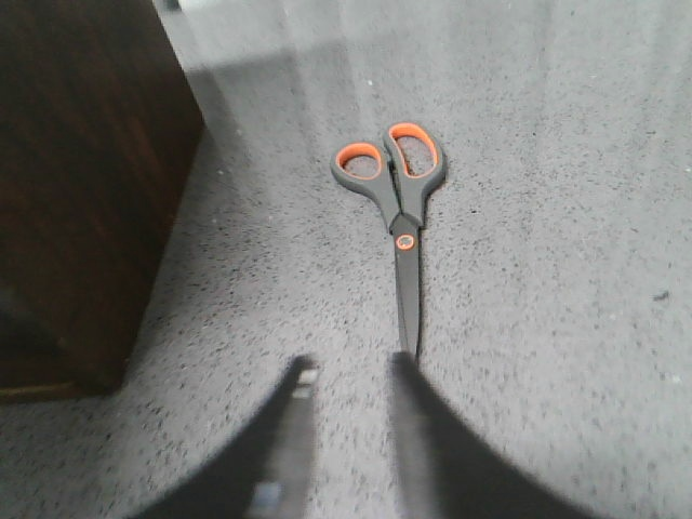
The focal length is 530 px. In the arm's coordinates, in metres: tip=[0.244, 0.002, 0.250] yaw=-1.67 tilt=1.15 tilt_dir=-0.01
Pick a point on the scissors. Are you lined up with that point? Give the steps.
Scissors: pixel (399, 207)
Spot straight below the gripper: below the image
Gap right in the image ≈ 0.009 m
Gap up in the image ≈ 0.200 m
Image right, in the arm's axes = (cos(yaw), sin(yaw)) = (cos(-1.67), sin(-1.67)) = (-0.099, -0.995)
Image up, in the arm's axes = (-sin(yaw), cos(yaw)) = (0.995, -0.099)
Move = gap right × image right + gap up × image up = 0.009 × (-0.099, -0.995) + 0.200 × (0.995, -0.099) = (0.198, -0.029) m
Goal = tip + move = (0.244, 0.002) + (0.198, -0.029) = (0.442, -0.027) m
Length of the move = √(0.198² + (-0.029)²) = 0.200 m
Lined up (within 0.02 m)? 0.200 ≥ 0.02, so no
